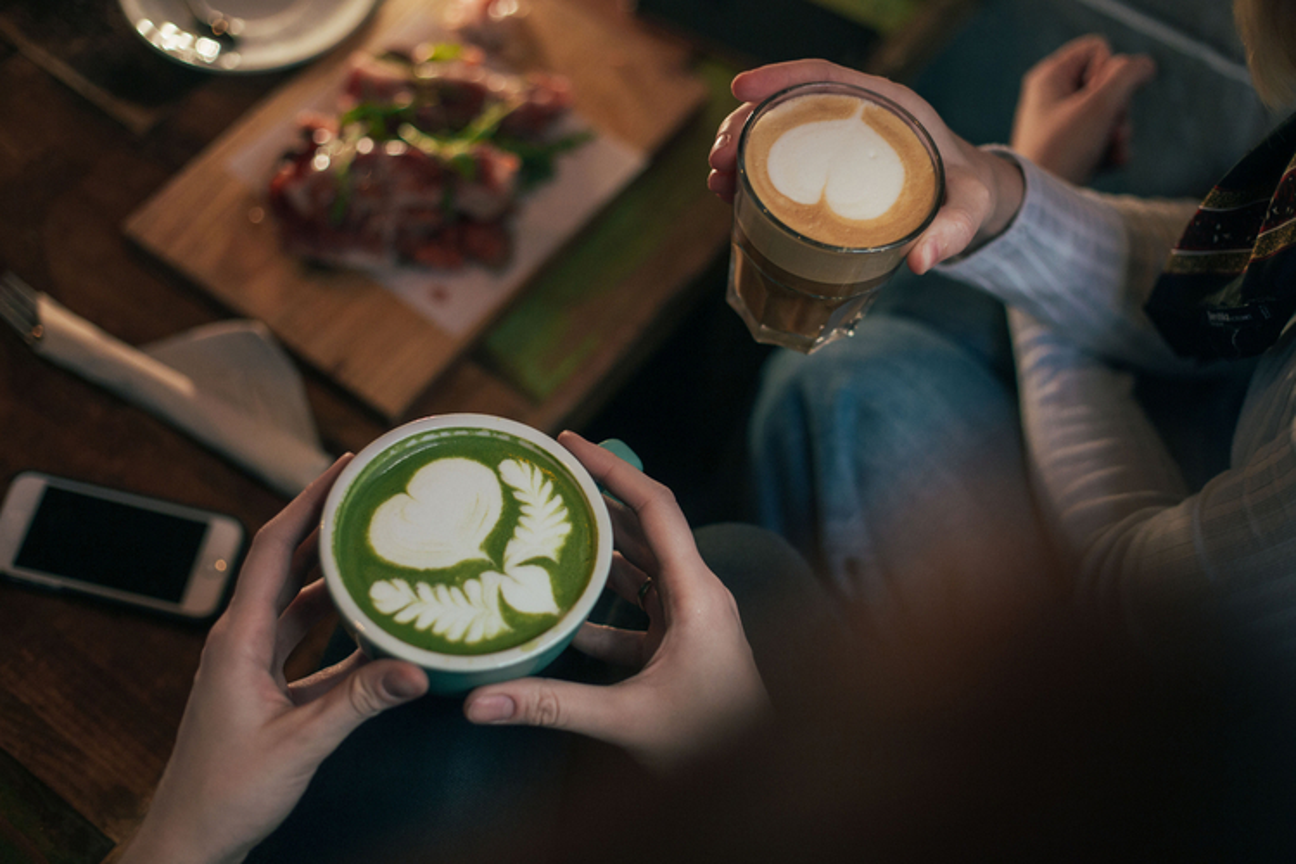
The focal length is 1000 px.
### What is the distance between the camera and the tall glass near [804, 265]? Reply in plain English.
379 mm, roughly.

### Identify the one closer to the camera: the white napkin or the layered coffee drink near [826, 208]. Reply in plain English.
The layered coffee drink sits closer.

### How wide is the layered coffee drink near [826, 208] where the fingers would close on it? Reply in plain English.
Around 70 mm across.

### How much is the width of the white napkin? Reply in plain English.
About 55 mm, judging by the image.

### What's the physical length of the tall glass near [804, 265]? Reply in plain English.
Somewhere around 109 mm.

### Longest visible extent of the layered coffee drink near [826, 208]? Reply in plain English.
I'd guess 101 mm.

